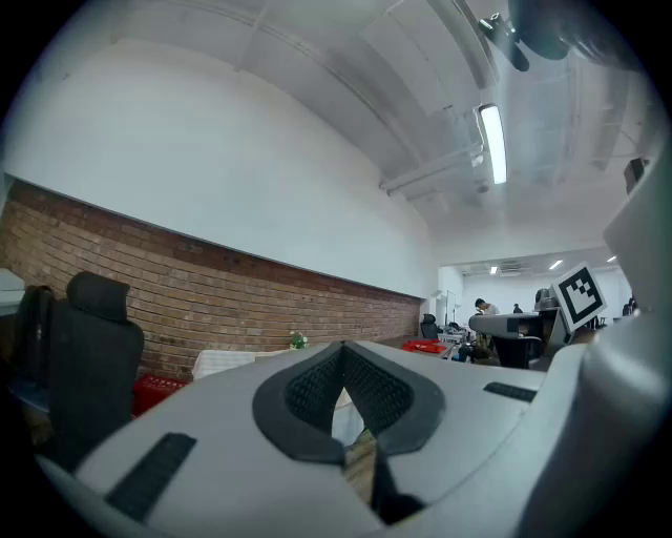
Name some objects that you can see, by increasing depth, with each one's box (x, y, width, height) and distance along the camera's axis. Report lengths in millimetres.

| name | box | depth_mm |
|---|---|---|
| white cloth | [192, 350, 97, 30] | 666 |
| green potted plant | [290, 331, 18, 18] | 1119 |
| red plastic crate | [402, 339, 44, 15] | 1708 |
| black office chair | [420, 314, 23, 25] | 2610 |

